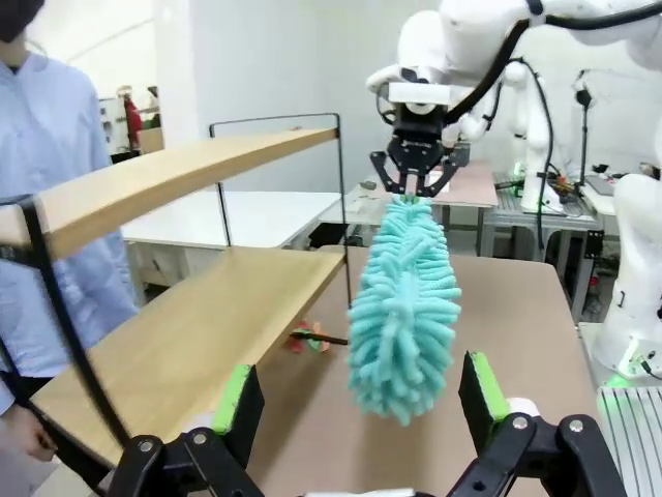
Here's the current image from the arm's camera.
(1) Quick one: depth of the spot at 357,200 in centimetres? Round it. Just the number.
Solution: 223
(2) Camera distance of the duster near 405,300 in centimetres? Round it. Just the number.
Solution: 22
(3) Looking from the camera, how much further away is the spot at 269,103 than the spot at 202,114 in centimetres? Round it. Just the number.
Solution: 58
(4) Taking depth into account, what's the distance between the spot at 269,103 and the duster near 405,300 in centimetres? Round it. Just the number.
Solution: 239
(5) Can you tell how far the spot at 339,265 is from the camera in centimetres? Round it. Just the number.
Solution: 52
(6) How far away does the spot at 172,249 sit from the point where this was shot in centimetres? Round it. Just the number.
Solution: 198
